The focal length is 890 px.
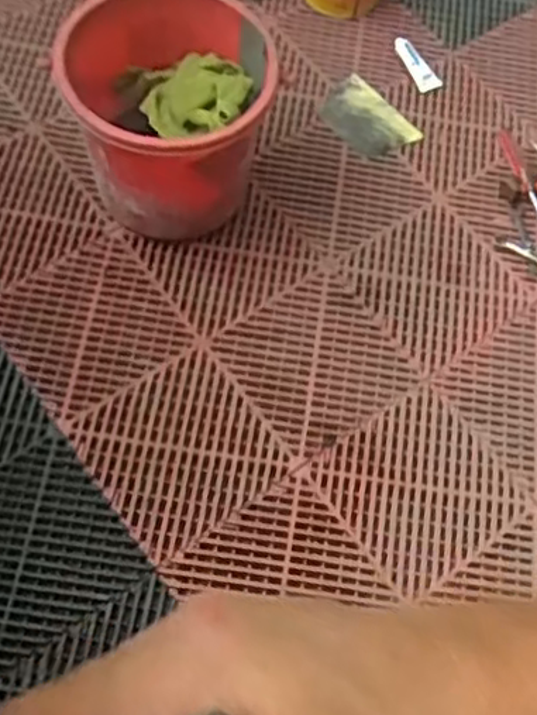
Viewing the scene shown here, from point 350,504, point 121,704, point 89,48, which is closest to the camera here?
point 121,704

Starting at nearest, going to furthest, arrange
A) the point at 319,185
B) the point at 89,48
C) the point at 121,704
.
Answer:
1. the point at 121,704
2. the point at 89,48
3. the point at 319,185

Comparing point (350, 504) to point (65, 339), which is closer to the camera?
point (350, 504)

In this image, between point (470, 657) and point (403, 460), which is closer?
point (470, 657)

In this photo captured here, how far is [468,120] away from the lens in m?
1.319

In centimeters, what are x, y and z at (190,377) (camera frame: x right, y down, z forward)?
(-9.5, 2.4, 110.7)

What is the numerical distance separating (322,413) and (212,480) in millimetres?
157

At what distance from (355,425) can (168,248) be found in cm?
35.2

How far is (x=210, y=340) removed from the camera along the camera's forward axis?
1.136 meters

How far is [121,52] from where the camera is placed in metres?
1.158

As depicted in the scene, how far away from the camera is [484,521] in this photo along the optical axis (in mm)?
1028

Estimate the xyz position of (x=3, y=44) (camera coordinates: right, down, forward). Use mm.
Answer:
(-405, -480, 1380)

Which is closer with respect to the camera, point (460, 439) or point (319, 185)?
point (460, 439)

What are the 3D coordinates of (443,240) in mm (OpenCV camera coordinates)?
(241, -162, 1213)

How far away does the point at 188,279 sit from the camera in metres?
1.176

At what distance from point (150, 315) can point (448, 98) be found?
0.577 m

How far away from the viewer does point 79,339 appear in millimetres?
1149

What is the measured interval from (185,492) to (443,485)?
0.303 m

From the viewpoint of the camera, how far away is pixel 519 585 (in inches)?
38.76

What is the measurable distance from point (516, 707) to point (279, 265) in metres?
1.042

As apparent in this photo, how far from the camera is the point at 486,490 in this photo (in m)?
1.043

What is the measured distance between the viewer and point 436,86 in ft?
4.445

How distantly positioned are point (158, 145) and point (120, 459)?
14.26 inches
